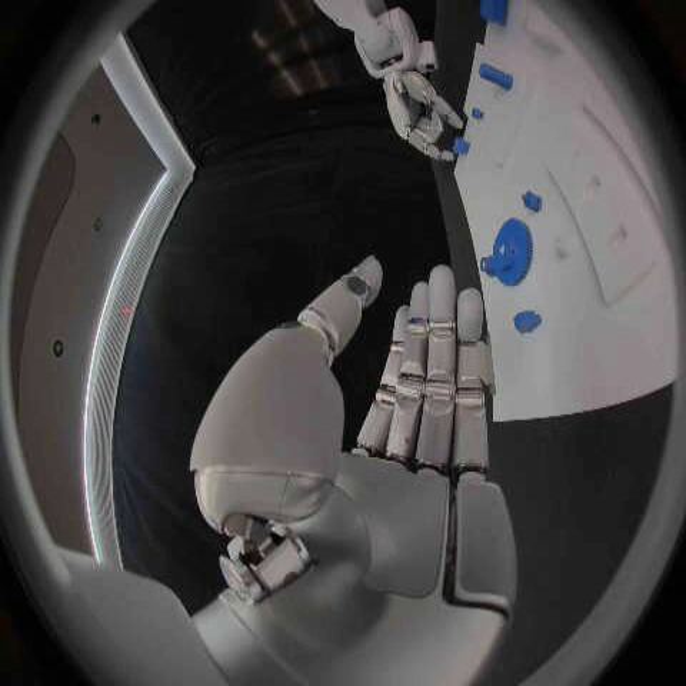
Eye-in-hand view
Comparing pixel column 489, row 225 with pixel column 500, row 192, the object at greater depth is pixel column 489, row 225.
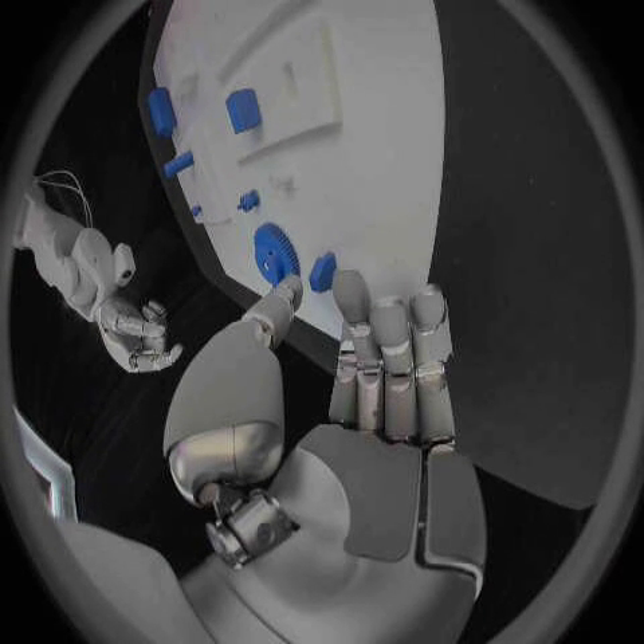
Comparing pixel column 472, row 298 with pixel column 458, row 199, the object at greater depth is pixel column 472, row 298.
